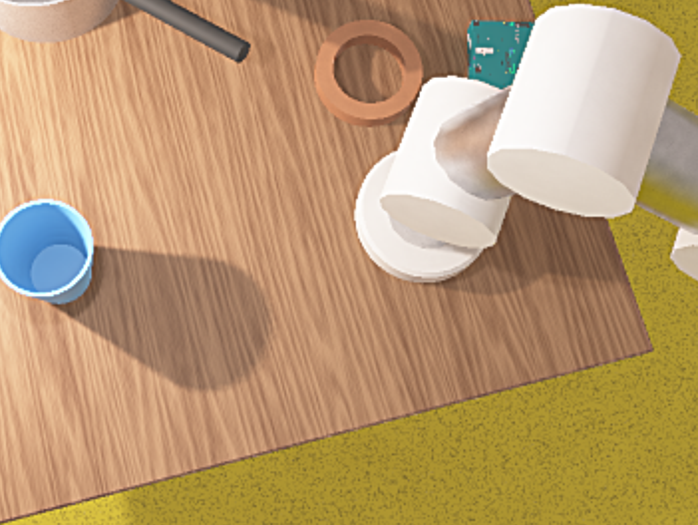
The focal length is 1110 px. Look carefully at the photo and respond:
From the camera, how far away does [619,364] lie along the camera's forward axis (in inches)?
74.37

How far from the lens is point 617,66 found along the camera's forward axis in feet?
2.39

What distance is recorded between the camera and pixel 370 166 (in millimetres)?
1138

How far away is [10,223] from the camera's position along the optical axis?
0.98m

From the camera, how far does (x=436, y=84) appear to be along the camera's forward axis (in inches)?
36.74
